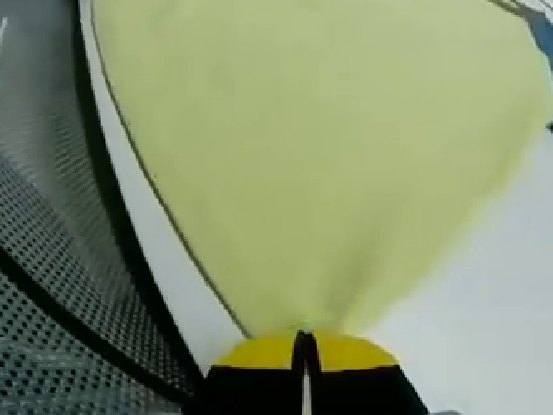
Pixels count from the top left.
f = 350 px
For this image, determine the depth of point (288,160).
Looks like 16.1 cm.

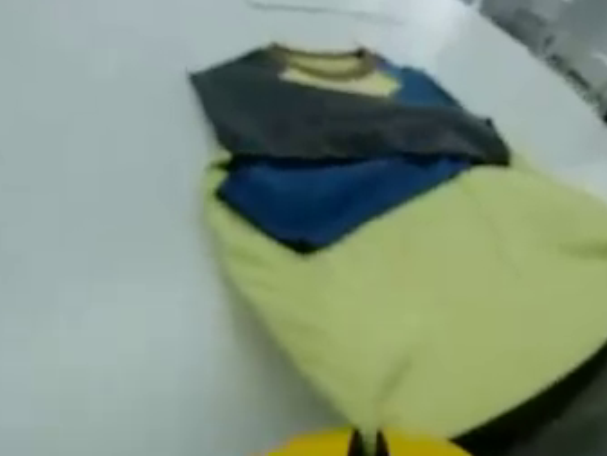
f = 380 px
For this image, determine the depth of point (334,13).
Looks like 57.7 cm.

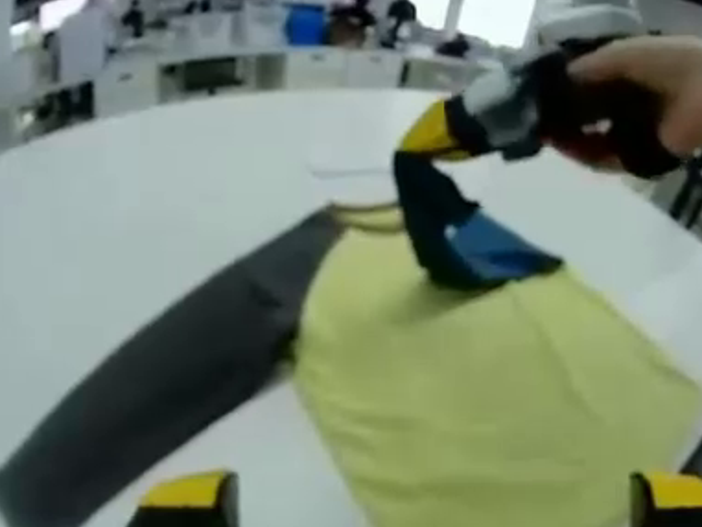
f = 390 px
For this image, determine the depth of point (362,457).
Looks like 23.4 cm.

